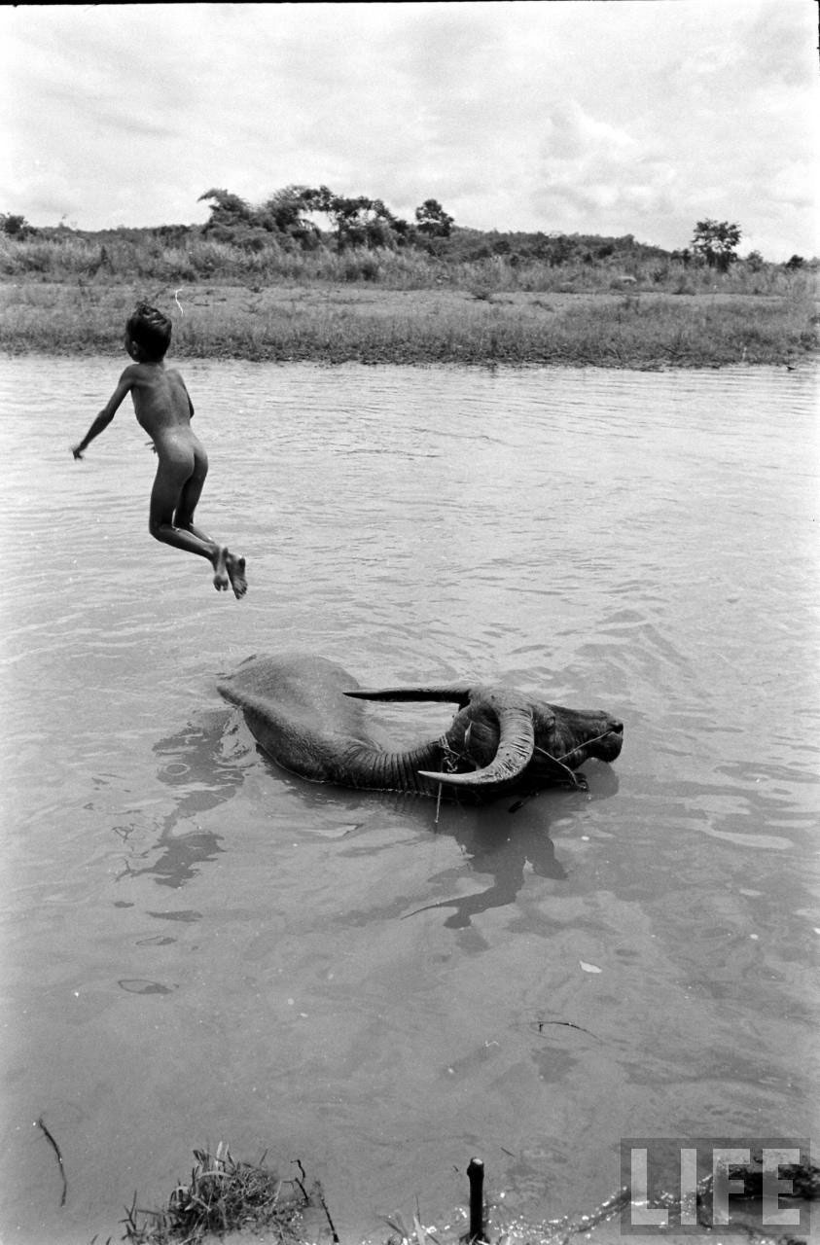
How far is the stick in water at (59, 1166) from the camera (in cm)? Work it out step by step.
Edge pixels: (40, 1117), (66, 1202)
True size ≈ 20.1 cm
Size in pixels = √((66 - 40)² + (1202 - 1117)²) = 89 px
Focal length ≈ 1000 px
Distance from the camera = focal length × true size / size in pixels = 1000 × 20.1 / 89 = 225.8 cm
